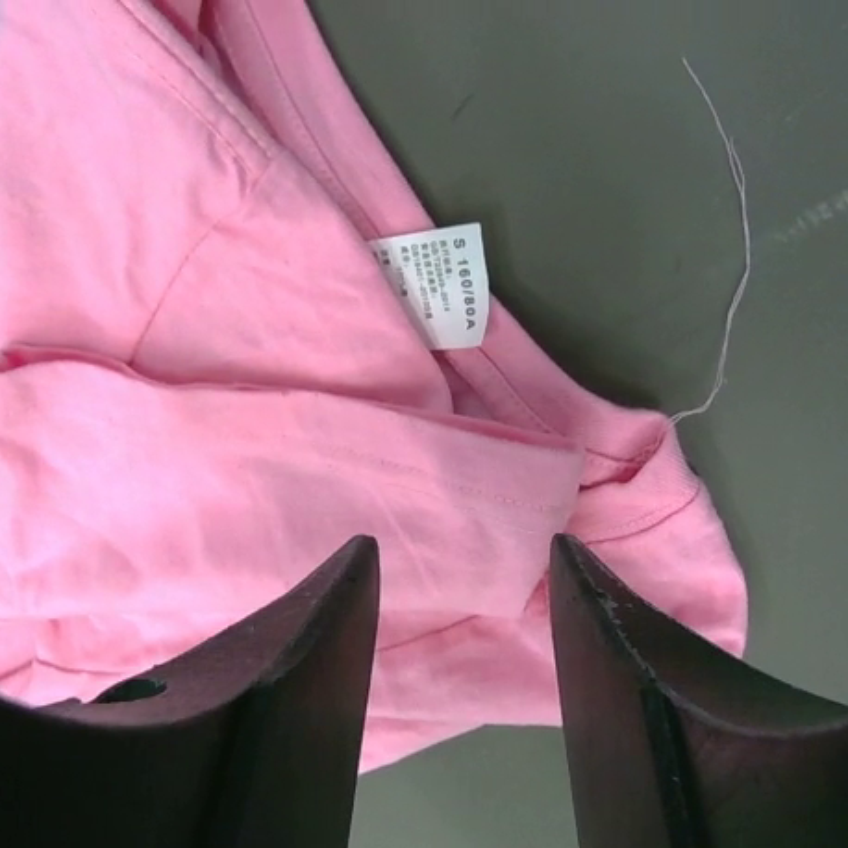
Euclidean distance to the white size label at (x=439, y=284) from fingertips: 73 mm
